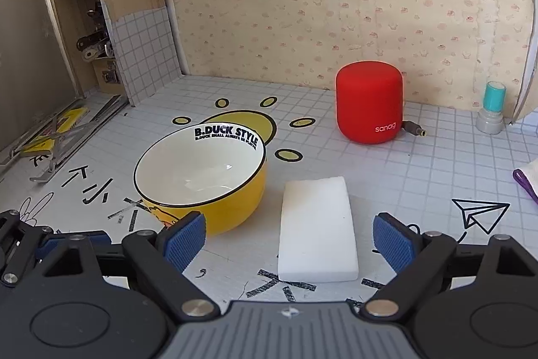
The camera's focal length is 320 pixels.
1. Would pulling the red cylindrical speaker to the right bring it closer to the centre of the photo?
no
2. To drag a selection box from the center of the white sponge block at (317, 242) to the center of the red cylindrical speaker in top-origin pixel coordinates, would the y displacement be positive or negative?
negative
